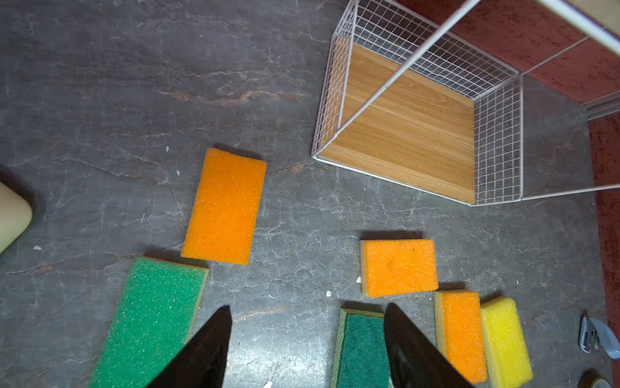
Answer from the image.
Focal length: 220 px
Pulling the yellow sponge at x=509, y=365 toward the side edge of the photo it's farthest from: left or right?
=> Left
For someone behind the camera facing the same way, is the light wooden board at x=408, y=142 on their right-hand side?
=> Yes
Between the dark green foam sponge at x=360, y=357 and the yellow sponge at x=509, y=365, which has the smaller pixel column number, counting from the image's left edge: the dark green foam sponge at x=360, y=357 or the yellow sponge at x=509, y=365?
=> The dark green foam sponge
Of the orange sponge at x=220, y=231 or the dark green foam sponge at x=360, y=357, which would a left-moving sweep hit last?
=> The orange sponge
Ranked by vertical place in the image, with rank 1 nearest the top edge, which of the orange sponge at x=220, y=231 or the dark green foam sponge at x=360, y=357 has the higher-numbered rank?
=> The dark green foam sponge
